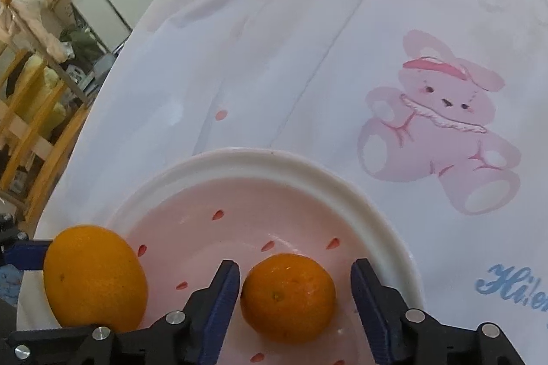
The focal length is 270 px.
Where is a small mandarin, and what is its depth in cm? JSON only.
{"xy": [288, 298], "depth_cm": 10.4}
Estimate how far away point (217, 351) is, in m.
0.076
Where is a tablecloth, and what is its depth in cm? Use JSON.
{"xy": [392, 40], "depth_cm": 18.2}
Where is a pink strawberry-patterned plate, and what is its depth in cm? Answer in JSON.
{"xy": [349, 187], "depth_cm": 12.7}
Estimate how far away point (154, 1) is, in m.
0.243
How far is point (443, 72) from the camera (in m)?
0.162
